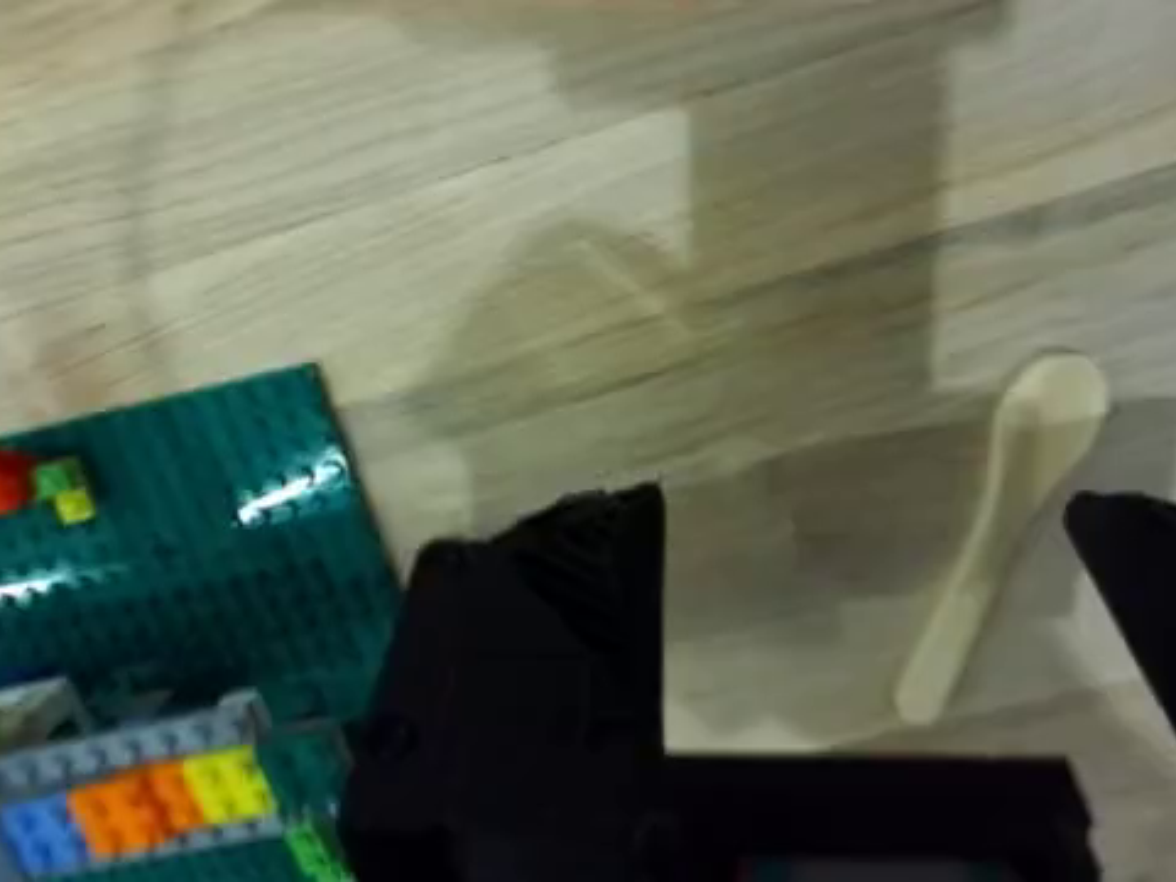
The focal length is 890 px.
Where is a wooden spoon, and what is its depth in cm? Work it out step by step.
Position in the image: (998, 530)
Edges: (912, 723), (1076, 353)
Size in pixels = √((1076 − 912)² + (723 − 353)²) = 405 px
Physical size ≈ 11.3 cm
Distance = focal length × physical size / size in pixels = 890 × 11.3 / 405 = 24.8 cm
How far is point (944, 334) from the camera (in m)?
0.22
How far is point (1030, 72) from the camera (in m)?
0.20
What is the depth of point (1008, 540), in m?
0.24
